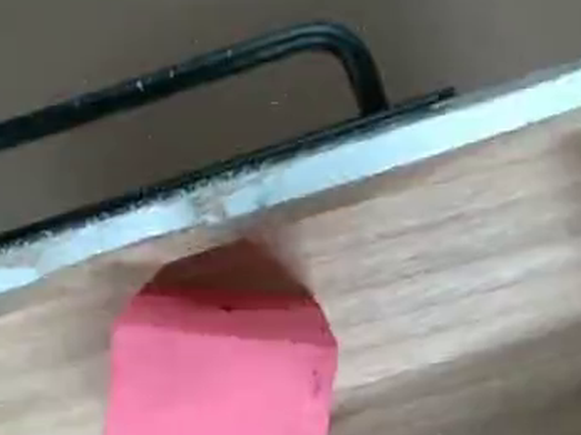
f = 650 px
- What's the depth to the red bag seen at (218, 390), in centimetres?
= 17.0
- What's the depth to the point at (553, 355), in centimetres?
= 23.2
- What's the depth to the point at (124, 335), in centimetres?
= 16.6
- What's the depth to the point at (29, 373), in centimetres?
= 22.3
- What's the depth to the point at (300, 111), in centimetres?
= 33.6
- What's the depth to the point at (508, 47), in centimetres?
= 33.8
